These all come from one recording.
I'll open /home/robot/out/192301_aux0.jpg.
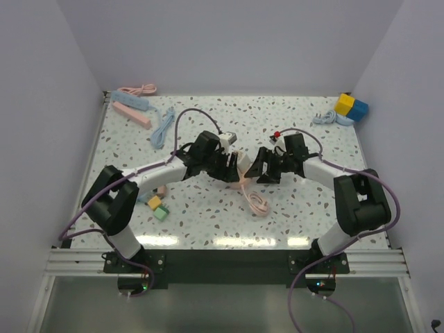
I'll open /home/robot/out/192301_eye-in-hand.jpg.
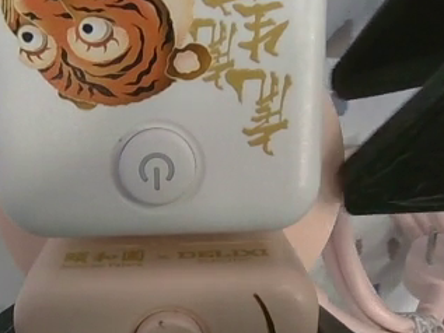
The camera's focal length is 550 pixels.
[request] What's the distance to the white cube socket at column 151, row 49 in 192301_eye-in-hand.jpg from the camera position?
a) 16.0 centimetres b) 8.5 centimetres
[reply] b
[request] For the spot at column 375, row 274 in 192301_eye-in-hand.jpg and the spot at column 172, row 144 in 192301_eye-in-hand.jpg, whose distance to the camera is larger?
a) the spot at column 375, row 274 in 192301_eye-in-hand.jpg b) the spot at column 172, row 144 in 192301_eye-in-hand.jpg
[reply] a
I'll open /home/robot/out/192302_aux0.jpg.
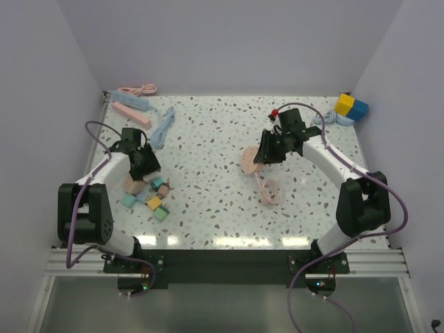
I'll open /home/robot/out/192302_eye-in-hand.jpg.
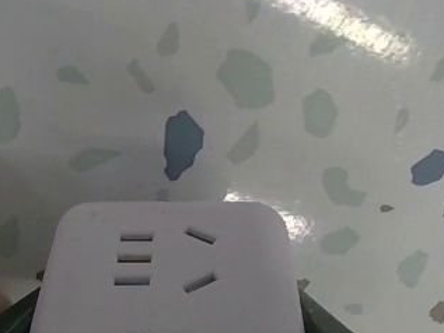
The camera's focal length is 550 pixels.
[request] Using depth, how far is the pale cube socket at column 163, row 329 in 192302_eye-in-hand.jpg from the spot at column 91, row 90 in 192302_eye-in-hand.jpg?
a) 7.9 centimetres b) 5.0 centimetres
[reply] a
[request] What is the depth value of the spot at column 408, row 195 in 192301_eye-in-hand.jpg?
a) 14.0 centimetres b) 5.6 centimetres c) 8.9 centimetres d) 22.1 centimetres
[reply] a
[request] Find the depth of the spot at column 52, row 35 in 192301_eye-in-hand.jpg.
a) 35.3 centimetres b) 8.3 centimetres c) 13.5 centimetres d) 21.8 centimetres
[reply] b
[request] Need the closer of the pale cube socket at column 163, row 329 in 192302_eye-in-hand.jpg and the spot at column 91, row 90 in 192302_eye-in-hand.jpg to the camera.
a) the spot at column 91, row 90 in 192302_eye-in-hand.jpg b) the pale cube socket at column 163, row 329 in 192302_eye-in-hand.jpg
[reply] b
